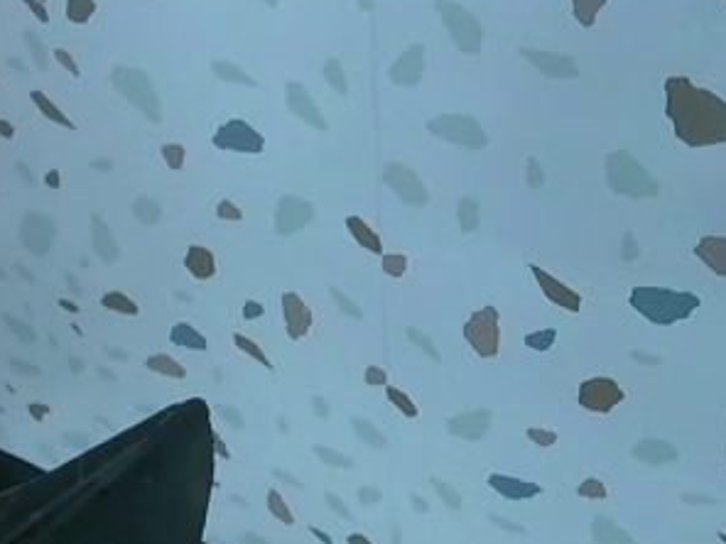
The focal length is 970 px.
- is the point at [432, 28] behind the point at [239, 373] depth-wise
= No
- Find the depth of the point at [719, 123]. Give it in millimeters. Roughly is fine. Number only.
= 213
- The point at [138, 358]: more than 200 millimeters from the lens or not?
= Yes
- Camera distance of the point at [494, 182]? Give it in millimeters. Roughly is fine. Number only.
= 257
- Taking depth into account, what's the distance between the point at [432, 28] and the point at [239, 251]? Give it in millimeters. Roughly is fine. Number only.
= 118
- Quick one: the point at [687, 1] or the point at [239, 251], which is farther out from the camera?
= point at [239, 251]
